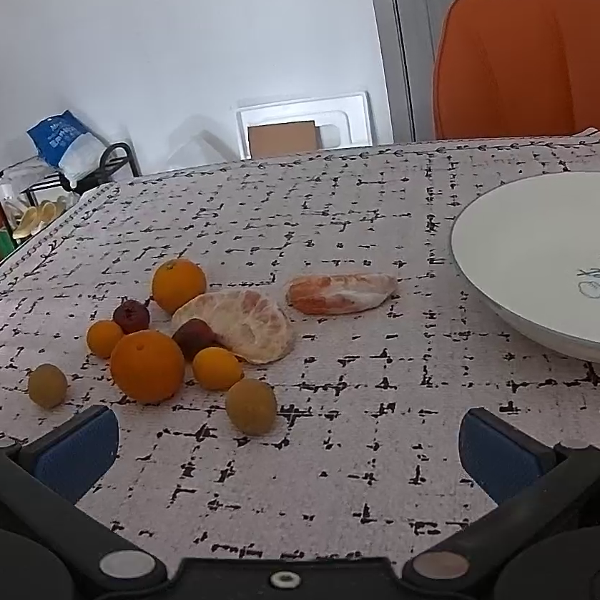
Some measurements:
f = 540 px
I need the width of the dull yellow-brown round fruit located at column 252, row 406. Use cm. I'd say 2.4 cm.
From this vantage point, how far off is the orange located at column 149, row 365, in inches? About 10.8 in.
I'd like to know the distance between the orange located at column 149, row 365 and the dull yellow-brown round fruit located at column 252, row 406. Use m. The distance is about 0.064 m.
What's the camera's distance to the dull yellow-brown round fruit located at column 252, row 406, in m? It's 0.247 m away.
